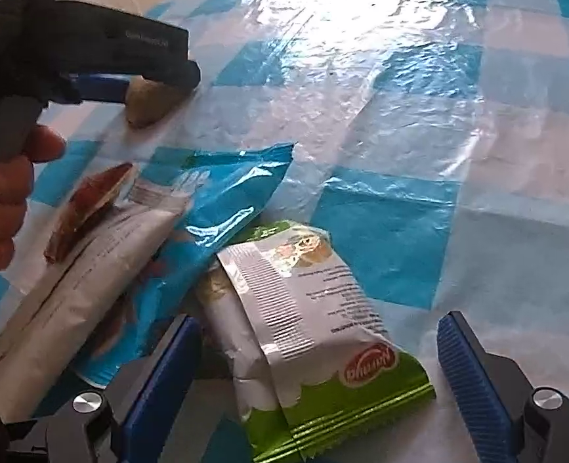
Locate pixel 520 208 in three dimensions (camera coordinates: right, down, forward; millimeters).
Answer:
(89, -8, 135)

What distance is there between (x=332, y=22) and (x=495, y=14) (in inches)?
4.49

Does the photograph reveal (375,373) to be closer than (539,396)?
No

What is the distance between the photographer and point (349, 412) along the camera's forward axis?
0.102m

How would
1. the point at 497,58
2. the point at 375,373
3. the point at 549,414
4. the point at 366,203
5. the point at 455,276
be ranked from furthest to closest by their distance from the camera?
1. the point at 497,58
2. the point at 366,203
3. the point at 455,276
4. the point at 375,373
5. the point at 549,414

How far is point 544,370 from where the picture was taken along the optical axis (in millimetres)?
102

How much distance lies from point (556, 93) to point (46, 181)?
1.062ft

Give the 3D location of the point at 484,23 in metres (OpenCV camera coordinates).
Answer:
(0.124, -0.132, 0.209)

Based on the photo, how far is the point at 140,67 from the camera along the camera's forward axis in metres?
0.171

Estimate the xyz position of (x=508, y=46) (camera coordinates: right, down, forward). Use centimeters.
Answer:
(12.9, -10.8, 19.0)

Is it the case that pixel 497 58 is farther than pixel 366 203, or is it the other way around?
pixel 497 58

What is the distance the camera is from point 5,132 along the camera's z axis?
13.9 centimetres

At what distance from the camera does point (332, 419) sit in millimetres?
100

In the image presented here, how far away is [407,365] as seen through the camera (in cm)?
11.1

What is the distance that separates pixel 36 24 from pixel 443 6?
247 mm

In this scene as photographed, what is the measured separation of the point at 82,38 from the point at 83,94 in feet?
0.390

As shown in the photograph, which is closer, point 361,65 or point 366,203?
point 366,203

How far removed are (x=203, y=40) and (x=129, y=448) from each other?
30.5cm

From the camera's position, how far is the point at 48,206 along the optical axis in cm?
23.4

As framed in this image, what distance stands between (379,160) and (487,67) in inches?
3.52

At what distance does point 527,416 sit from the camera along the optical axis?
0.062 metres

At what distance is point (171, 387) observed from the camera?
93mm

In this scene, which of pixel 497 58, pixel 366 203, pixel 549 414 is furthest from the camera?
pixel 497 58
